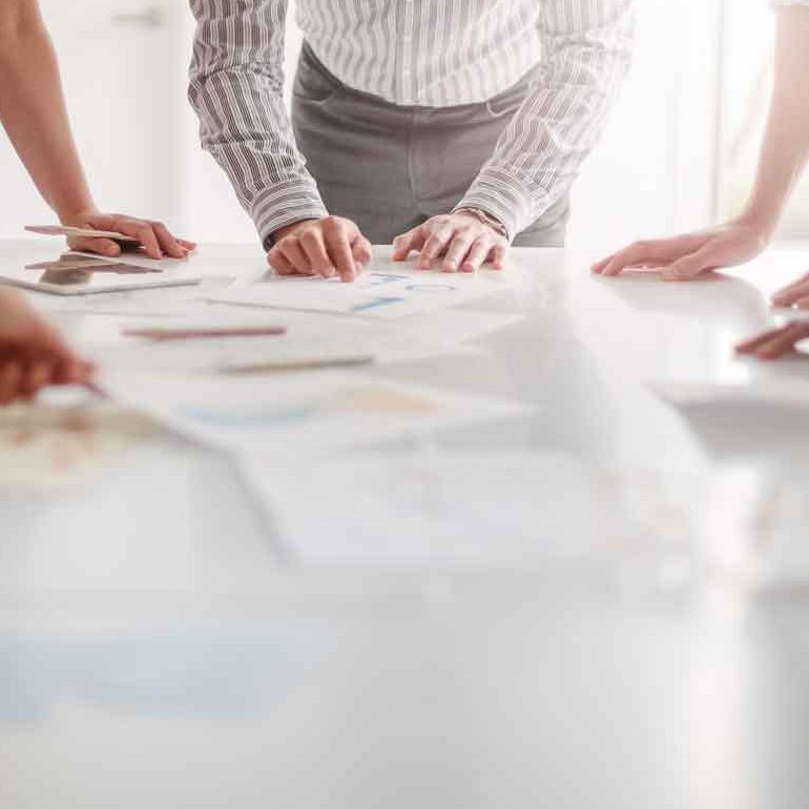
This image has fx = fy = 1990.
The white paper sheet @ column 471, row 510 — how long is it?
Around 0.8 feet.

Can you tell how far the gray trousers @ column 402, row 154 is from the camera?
Around 8.4 feet.

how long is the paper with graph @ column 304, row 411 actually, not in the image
Around 1.0 feet.

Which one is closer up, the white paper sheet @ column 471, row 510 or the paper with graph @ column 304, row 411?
The white paper sheet.

